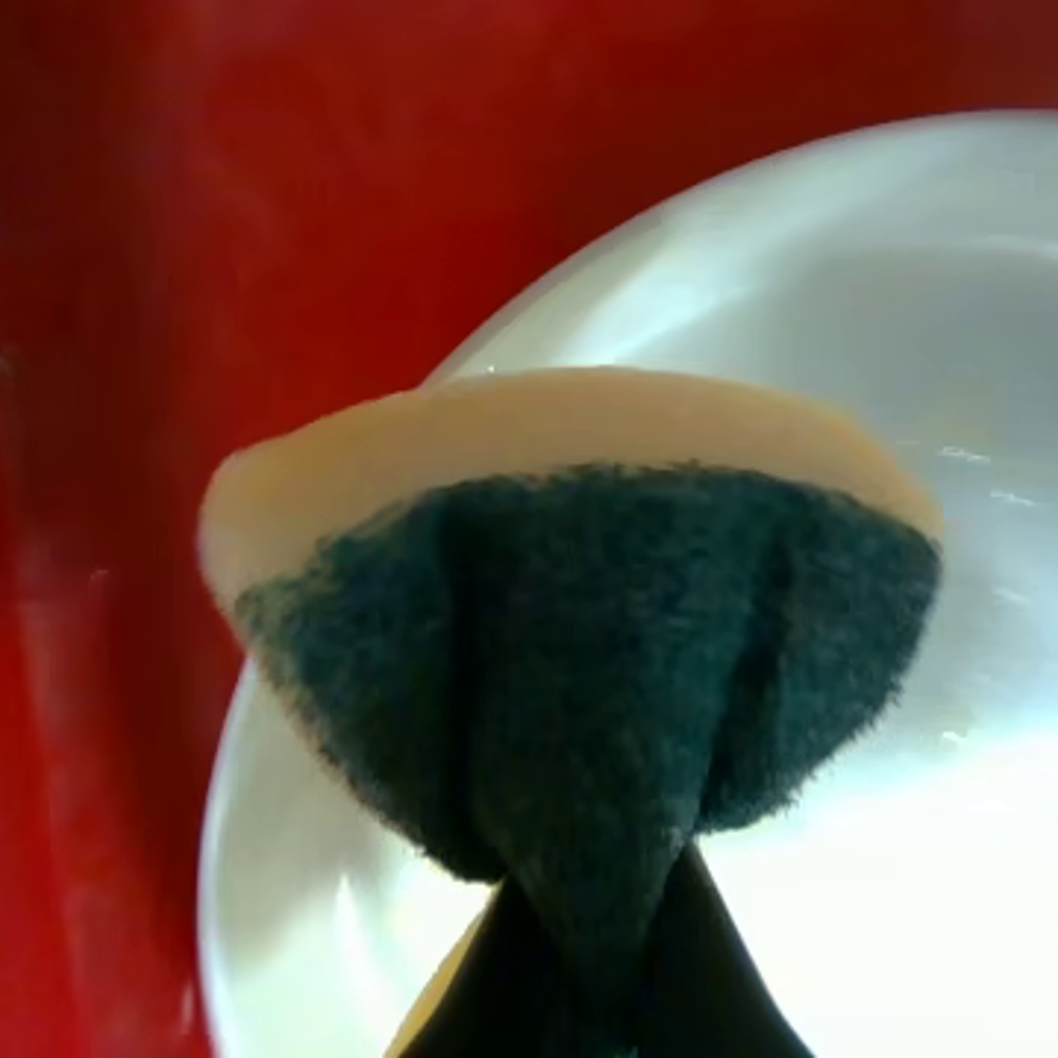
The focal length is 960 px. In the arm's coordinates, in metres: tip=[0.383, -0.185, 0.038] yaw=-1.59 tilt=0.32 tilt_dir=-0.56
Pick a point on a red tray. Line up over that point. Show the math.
Red tray: at (139, 221)
Where the gripper would land: (562, 720)
Error right in the picture ≈ -0.051 m
Error up in the picture ≈ 0.066 m
Picture right, in the arm's axes = (cos(yaw), sin(yaw)) = (cos(-1.59), sin(-1.59)) = (-0.019, -1.000)
Picture up, in the arm's axes = (-sin(yaw), cos(yaw)) = (1.000, -0.019)
Move = error right × picture right + error up × picture up = -0.051 × (-0.019, -1.000) + 0.066 × (1.000, -0.019) = (0.067, 0.050) m
New position = tip + move = (0.383, -0.185) + (0.067, 0.050) = (0.450, -0.135) m
Distance to move = √(0.067² + 0.050²) = 0.084 m
Lined up before the move (within 0.02 m)? 0.084 ≥ 0.02, so no
